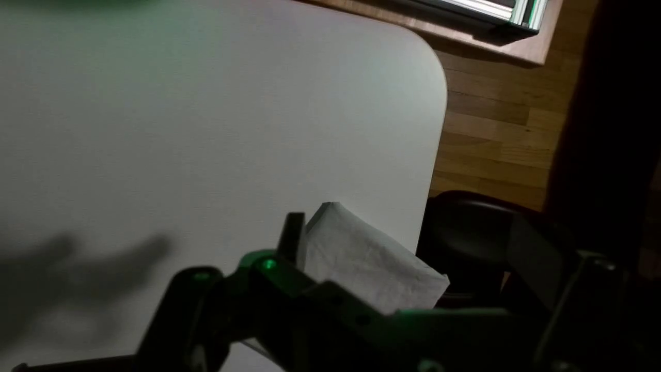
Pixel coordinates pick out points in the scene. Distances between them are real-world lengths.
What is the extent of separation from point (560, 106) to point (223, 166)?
4.079 feet

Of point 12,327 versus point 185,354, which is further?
point 12,327

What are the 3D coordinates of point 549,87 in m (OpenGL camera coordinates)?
(0.712, 0.329, -1.248)

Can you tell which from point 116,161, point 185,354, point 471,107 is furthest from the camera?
point 471,107

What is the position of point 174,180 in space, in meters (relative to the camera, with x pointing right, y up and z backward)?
(-0.173, 0.008, -0.413)

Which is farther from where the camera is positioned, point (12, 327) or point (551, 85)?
point (551, 85)

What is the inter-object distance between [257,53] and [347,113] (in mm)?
116

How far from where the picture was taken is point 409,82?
1.426 ft

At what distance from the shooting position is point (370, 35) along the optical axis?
418 millimetres

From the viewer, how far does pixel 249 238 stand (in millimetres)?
437

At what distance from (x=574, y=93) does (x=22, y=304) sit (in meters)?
1.485

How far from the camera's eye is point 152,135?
1.316 ft

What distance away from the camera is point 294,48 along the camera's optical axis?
0.408 metres

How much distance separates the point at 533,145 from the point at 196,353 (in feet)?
4.613

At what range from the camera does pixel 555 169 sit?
1.308 meters

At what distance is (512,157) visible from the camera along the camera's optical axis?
4.218 feet

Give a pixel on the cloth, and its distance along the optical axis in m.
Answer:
[372, 258], 0.438 m

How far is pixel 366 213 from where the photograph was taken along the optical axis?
1.491ft
